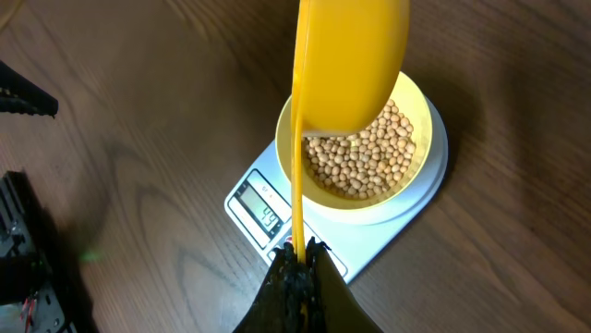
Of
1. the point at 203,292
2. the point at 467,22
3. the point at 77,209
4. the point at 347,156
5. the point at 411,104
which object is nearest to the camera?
the point at 411,104

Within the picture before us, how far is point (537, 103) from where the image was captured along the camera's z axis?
256 millimetres

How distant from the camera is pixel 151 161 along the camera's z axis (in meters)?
0.411

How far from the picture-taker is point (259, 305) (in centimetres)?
6.3

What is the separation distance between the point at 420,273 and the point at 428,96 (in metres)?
0.166

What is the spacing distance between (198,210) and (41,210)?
315mm

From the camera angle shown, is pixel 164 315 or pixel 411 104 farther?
pixel 164 315

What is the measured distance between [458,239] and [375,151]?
0.107 metres

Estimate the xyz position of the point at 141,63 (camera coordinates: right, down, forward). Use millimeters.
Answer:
(-232, -156, 459)

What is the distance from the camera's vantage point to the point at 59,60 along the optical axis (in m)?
0.546

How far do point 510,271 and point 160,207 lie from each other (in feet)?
1.250

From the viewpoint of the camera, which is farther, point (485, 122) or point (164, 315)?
point (164, 315)

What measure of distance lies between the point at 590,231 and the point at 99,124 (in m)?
0.595

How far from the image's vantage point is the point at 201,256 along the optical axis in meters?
0.352

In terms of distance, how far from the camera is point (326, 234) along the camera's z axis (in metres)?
0.280

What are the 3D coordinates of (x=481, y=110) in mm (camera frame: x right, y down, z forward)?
(172, -49, 271)

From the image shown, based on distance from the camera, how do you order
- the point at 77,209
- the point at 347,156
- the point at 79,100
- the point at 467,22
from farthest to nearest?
the point at 79,100, the point at 77,209, the point at 467,22, the point at 347,156

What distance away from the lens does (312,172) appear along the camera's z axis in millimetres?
263

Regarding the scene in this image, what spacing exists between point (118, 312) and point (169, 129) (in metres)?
0.247

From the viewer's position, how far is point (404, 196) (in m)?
0.244

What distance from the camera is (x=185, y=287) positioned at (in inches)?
13.90

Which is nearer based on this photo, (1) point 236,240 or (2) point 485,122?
(2) point 485,122

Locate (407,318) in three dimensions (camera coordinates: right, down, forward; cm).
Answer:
(10.1, 13.5, 26.2)
